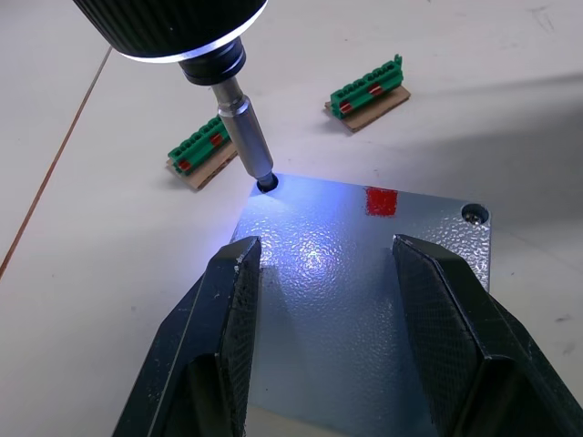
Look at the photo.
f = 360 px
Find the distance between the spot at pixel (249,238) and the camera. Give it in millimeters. 94 millimeters, roughly.
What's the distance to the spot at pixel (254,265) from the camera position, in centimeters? Looks like 9.1 centimeters.
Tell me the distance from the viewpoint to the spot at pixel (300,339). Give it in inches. It's about 3.6 inches away.
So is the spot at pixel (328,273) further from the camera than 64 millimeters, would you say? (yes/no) Yes.
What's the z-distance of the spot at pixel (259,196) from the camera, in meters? I'd estimate 0.123 meters.
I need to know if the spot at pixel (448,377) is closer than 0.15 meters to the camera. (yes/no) Yes.
